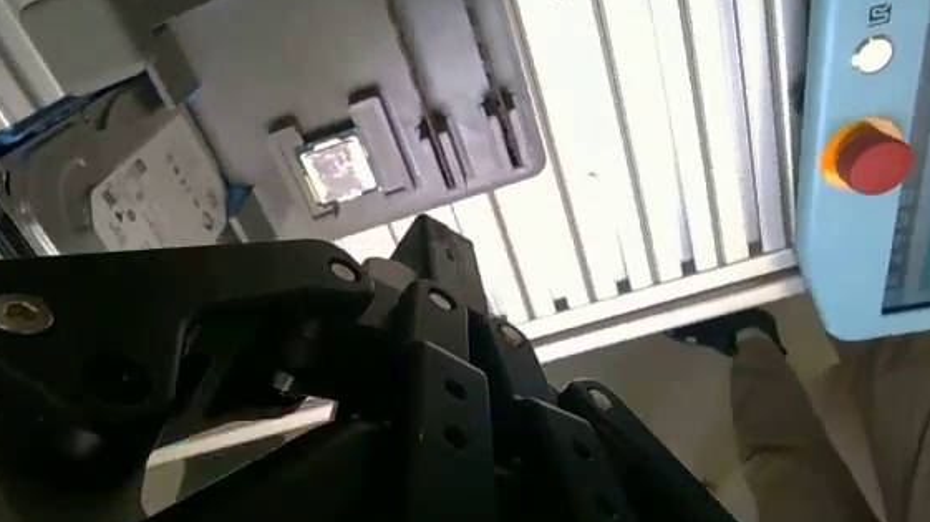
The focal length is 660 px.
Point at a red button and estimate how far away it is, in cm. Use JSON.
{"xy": [872, 158], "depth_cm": 30.5}
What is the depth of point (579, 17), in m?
0.325
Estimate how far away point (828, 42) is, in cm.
29.8
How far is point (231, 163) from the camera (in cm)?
36.3
